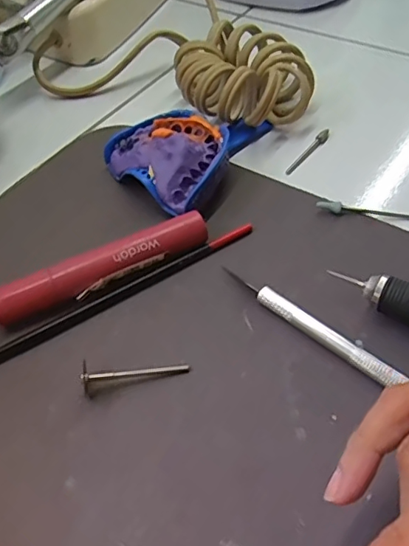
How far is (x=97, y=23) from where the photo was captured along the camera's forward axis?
386 mm

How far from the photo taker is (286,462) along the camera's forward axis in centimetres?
20.3

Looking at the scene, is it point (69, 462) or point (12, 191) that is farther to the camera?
point (12, 191)

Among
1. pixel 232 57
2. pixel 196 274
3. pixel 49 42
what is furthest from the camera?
pixel 49 42

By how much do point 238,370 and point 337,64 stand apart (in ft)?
0.971

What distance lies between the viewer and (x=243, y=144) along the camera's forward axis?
32.1cm

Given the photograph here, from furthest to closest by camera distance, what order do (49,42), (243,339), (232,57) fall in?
1. (49,42)
2. (232,57)
3. (243,339)

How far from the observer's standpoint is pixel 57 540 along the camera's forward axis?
19.3cm

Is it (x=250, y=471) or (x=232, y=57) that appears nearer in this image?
(x=250, y=471)

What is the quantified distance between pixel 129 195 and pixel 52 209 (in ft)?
0.148

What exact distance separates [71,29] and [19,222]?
0.547 ft

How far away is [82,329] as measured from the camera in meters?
0.246

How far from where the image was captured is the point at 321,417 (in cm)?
21.2

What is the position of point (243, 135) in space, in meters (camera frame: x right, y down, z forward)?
(0.024, -0.084, 0.321)

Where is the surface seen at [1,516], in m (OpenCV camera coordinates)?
(-0.074, 0.088, 0.200)

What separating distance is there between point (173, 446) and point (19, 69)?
0.317 meters

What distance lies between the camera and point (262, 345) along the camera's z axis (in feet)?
0.765

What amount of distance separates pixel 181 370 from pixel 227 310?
37 millimetres

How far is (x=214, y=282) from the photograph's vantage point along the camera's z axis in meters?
0.257

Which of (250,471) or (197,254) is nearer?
(250,471)

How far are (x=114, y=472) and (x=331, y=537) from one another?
80 millimetres

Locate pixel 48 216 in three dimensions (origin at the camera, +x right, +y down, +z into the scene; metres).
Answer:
(-0.089, -0.032, 0.303)

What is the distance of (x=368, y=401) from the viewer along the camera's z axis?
0.214m
